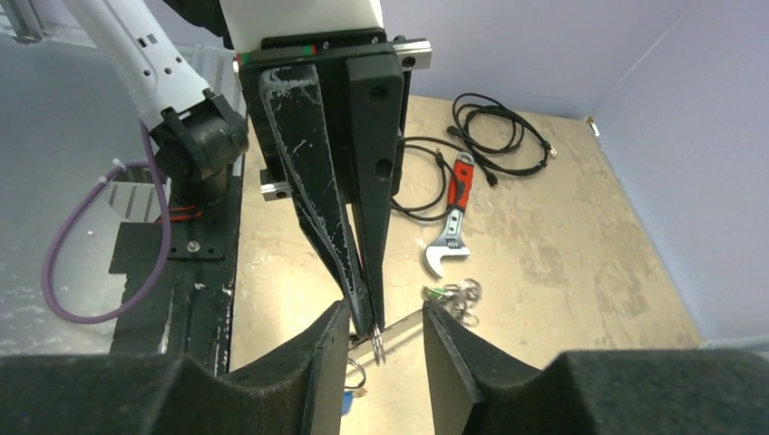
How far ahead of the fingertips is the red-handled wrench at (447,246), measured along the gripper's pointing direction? 27.9 centimeters
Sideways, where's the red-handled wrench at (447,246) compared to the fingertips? 8.2 centimeters to the right
